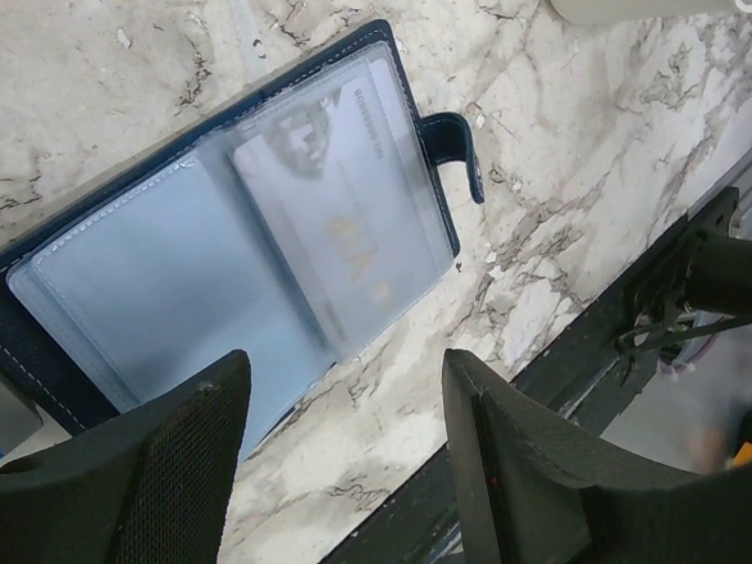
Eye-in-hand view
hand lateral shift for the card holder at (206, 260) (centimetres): 4.1 to the left
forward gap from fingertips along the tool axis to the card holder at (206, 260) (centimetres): 3.0
